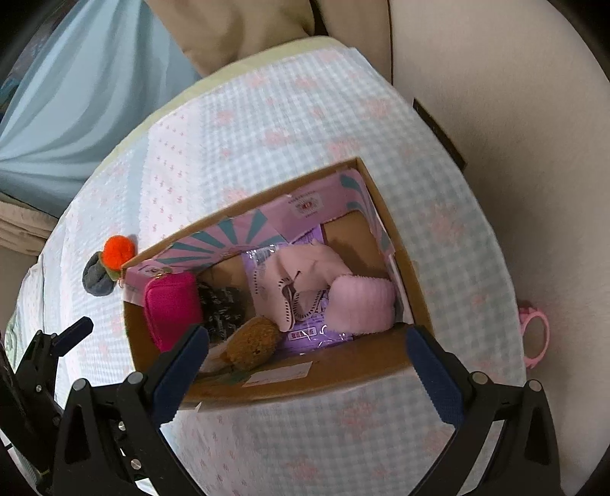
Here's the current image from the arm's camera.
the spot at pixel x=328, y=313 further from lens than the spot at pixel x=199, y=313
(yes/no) No.
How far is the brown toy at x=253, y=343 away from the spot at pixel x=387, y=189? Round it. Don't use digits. Twenty-three centimetres.
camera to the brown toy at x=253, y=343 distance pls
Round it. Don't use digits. Twenty-three centimetres.
